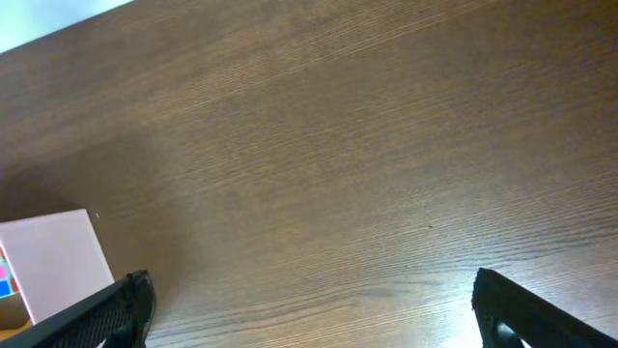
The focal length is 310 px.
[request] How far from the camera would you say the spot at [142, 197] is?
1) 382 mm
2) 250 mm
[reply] 1
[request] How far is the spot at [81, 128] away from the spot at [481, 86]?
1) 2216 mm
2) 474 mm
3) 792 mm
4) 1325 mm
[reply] 2
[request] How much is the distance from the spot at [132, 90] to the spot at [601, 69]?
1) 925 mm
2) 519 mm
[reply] 2
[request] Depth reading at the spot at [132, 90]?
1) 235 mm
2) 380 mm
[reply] 2
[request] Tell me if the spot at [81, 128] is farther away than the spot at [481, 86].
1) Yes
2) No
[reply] 1
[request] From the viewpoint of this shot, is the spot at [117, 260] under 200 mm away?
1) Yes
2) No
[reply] 2
